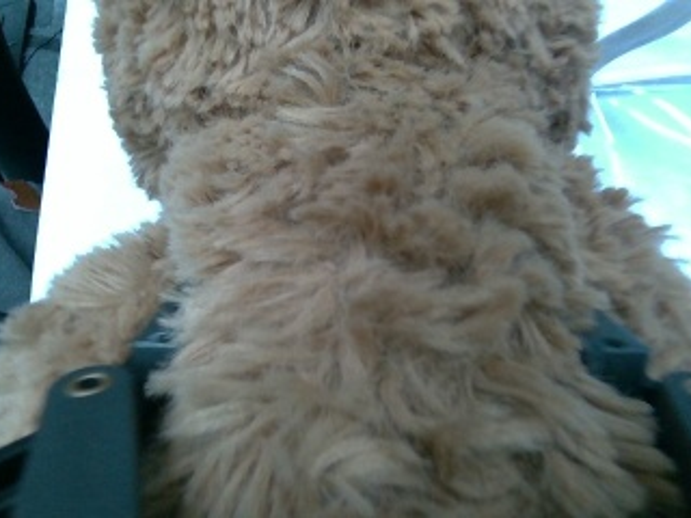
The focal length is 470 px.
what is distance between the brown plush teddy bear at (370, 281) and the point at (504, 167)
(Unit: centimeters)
3.0 centimeters
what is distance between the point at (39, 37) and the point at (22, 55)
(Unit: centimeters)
7.4 centimeters
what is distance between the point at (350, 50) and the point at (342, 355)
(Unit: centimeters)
5.3 centimeters
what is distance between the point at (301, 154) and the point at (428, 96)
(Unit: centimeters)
2.5 centimeters
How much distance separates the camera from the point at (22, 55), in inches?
42.4 inches
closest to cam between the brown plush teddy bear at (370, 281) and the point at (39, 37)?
The brown plush teddy bear at (370, 281)
